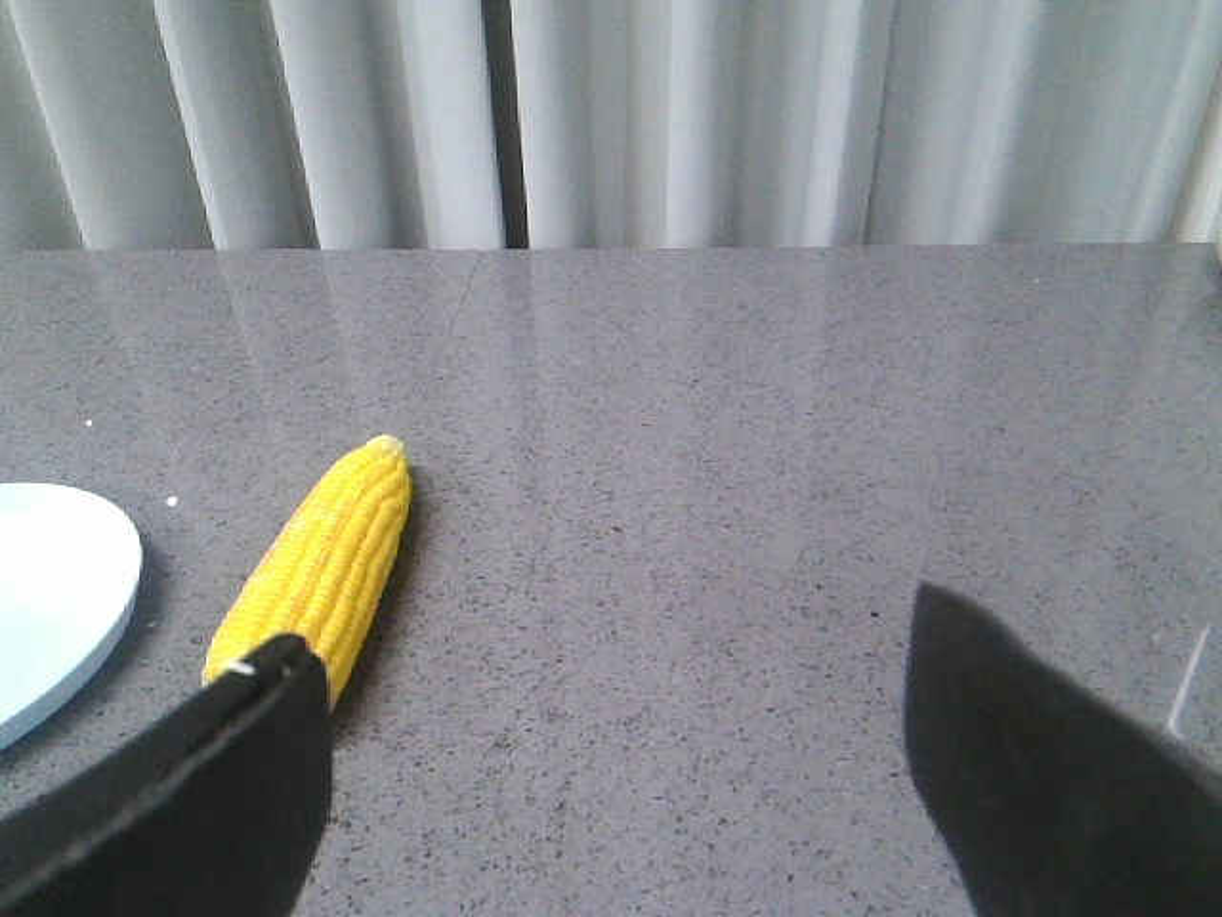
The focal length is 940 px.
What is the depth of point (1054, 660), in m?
0.385
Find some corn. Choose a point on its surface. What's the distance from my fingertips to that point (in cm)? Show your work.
Where the fingertips would meet: pixel (629, 694), depth ≈ 11.7 cm
Corn: pixel (316, 583), depth ≈ 36.5 cm
Ahead = object depth - fingertip depth = 36.5 - 11.7 = 24.8 cm
Right of the fingertips ≈ -11.5 cm
Down from the fingertips ≈ 2.5 cm
Straight-line distance = √(ahead² + right² + down²) = √(24.8² + (-11.5)² + 2.5²) = 27.5 cm
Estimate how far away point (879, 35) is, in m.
0.677
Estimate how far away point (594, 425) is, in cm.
54.1
